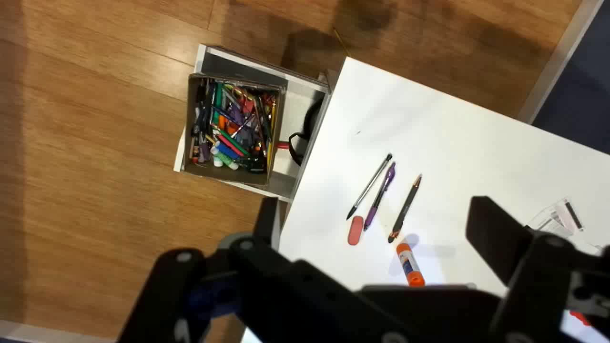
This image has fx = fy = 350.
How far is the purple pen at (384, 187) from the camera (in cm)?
66.2
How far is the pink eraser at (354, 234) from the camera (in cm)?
67.7
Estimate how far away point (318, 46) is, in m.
1.243
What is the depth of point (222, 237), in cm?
153.8
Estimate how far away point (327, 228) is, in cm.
66.1
